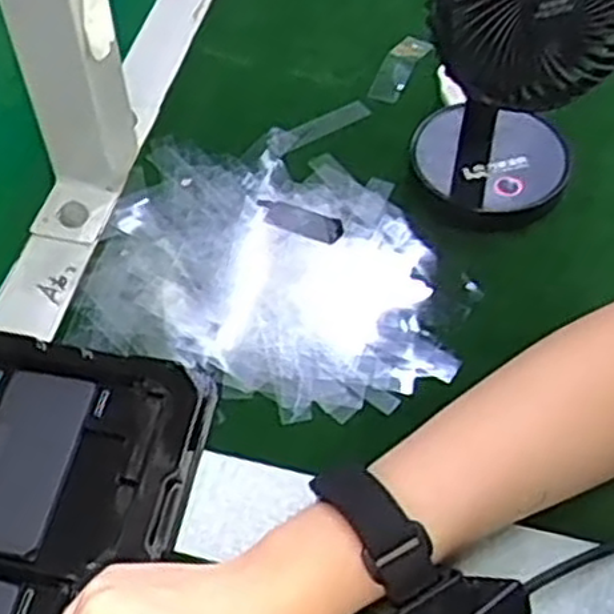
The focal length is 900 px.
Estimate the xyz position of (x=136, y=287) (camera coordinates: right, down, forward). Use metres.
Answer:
(-0.098, -0.011, 0.513)

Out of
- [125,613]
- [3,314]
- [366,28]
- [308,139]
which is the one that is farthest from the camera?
[366,28]

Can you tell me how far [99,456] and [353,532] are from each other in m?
0.134

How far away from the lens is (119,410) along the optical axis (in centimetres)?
44.1

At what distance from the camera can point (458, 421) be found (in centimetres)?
41.4

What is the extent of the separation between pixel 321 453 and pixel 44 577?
0.469ft

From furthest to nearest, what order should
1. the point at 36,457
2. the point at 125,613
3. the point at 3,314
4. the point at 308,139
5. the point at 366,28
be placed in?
the point at 366,28
the point at 308,139
the point at 3,314
the point at 36,457
the point at 125,613

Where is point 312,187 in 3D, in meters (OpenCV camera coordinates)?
(0.003, -0.076, 0.568)

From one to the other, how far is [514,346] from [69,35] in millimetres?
289

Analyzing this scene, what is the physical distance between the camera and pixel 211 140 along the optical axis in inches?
25.41

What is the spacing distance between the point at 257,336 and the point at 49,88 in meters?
0.179

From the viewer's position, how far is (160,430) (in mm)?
434

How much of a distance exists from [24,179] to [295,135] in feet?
1.001

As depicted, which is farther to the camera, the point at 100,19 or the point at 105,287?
the point at 105,287

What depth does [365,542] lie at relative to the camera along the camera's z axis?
367 mm

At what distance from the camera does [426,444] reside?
1.333 ft

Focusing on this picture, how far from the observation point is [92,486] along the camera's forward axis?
1.379 ft

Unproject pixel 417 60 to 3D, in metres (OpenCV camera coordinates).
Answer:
(0.081, -0.181, 0.658)

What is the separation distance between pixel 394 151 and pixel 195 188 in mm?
143

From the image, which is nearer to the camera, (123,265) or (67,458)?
(67,458)

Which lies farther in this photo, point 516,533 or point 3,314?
point 3,314

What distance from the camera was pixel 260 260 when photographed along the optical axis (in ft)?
1.720

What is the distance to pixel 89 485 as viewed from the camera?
42.1 cm
